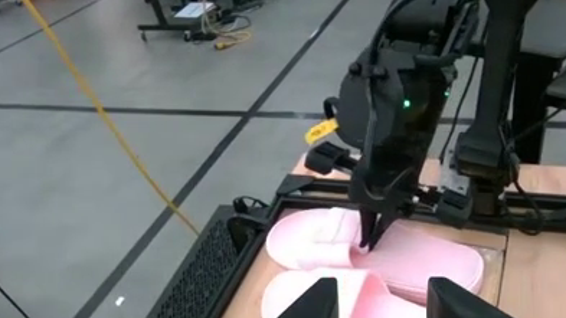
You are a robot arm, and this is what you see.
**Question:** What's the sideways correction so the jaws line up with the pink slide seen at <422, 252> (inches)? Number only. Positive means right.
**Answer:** 3.3

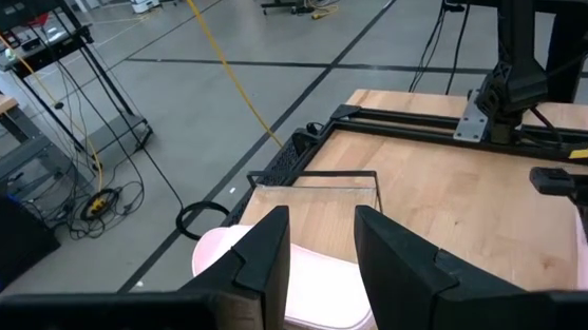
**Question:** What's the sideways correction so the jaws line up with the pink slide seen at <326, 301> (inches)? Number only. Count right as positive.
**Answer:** 1.8

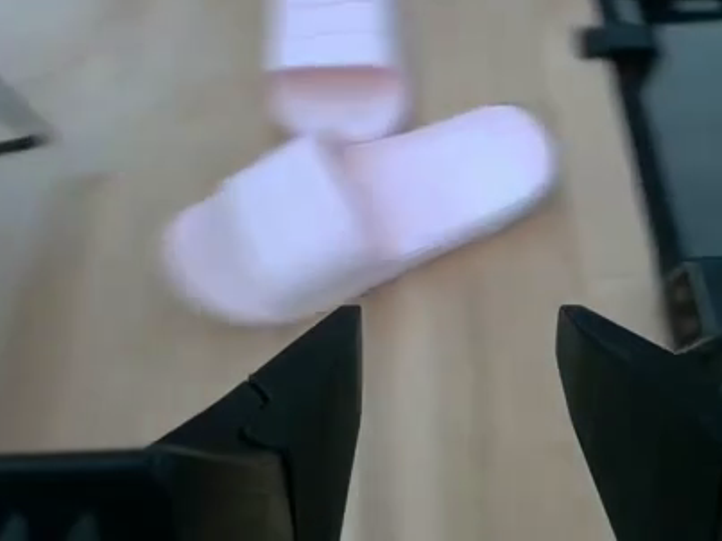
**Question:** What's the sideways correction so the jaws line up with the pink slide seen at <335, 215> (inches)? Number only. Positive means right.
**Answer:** -2.0

